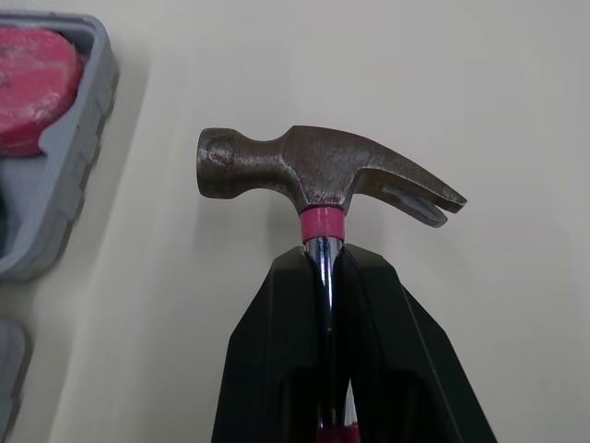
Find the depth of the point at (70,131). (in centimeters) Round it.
14 cm
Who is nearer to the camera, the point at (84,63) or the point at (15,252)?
the point at (15,252)
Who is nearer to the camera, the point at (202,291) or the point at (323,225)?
the point at (323,225)
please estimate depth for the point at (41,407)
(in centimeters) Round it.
11 cm
